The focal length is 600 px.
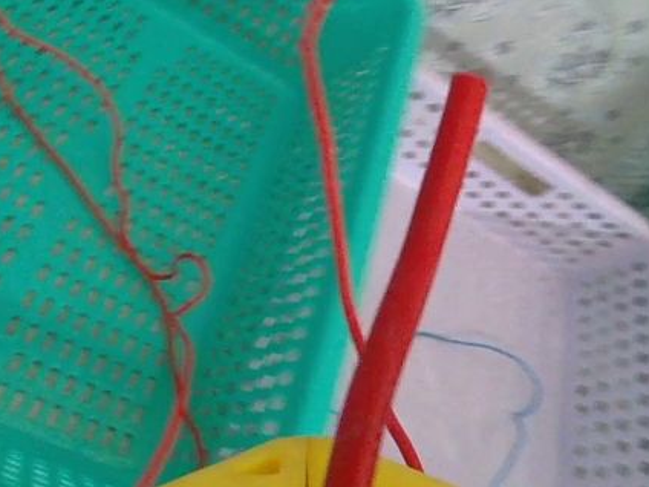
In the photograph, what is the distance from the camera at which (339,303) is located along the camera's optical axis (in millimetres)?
252

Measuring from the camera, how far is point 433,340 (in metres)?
0.407

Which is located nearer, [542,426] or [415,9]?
[415,9]

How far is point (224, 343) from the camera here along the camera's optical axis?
0.987ft

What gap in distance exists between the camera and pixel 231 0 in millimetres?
391

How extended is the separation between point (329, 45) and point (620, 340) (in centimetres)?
28.6

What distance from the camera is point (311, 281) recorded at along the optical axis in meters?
0.271

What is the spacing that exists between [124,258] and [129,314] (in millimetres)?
31

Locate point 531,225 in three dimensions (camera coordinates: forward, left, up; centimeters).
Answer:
(46.4, -15.7, 1.3)

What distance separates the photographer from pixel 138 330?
0.306 meters

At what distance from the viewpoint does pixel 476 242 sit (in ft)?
1.529

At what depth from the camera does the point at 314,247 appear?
287 millimetres

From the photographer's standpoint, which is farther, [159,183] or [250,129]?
[250,129]

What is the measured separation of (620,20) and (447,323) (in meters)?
0.239

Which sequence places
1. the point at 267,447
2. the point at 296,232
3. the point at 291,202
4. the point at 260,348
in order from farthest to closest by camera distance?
the point at 291,202 > the point at 296,232 > the point at 260,348 > the point at 267,447

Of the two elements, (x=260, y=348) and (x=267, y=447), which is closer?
(x=267, y=447)

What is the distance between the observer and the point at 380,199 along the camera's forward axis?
0.287 metres

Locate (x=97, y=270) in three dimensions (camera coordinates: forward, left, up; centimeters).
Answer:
(30.7, 11.8, -1.4)

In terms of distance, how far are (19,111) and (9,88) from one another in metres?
0.018

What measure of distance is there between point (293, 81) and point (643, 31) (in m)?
0.245

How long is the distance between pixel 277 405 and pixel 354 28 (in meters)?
0.248

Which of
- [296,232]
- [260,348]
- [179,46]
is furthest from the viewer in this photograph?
[179,46]

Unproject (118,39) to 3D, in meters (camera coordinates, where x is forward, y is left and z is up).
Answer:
(0.369, 0.129, 0.128)
